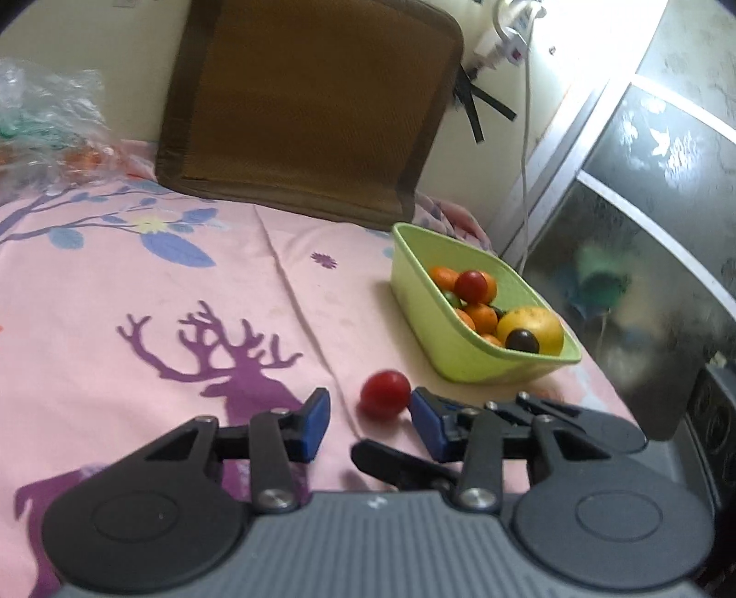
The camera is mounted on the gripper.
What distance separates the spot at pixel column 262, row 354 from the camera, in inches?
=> 7.6
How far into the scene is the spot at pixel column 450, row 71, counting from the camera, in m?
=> 0.406
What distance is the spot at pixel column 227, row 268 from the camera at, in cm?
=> 24.1
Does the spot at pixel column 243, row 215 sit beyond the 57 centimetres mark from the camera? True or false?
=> false
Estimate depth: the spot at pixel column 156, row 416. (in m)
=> 0.132
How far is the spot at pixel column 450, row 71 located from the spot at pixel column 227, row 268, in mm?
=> 427
